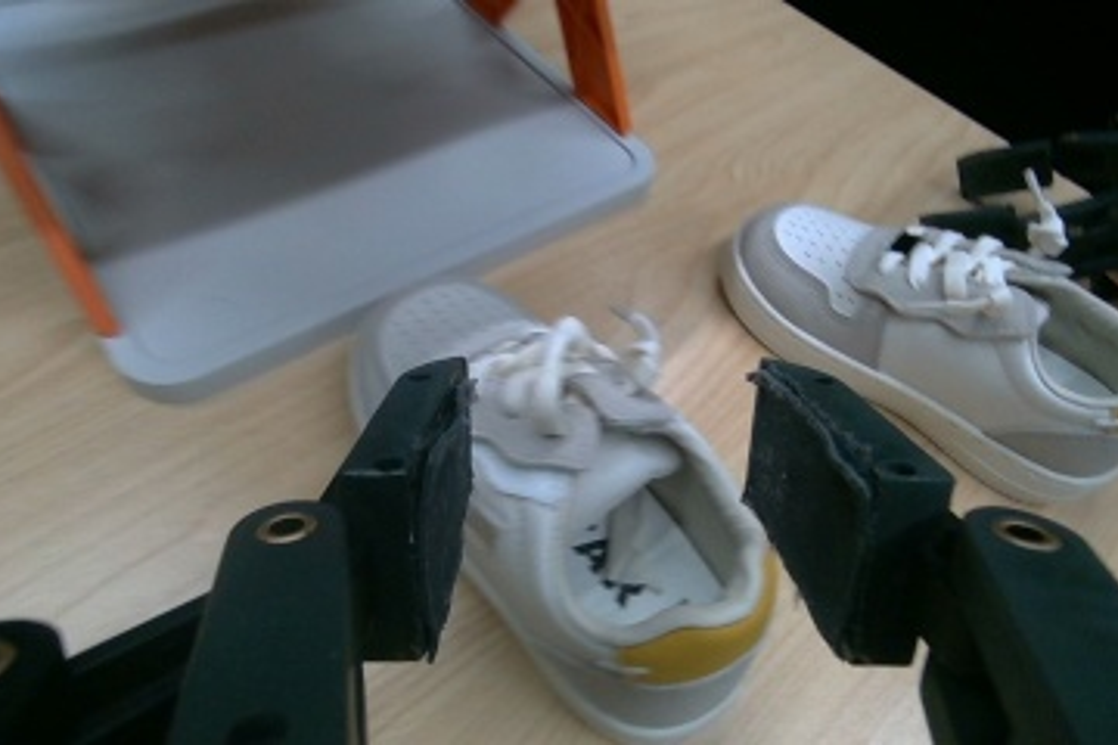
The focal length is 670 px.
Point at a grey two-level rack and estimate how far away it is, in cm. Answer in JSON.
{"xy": [352, 200], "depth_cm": 28.1}
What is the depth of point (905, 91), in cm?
41.3
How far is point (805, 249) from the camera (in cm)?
26.0
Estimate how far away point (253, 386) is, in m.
0.235
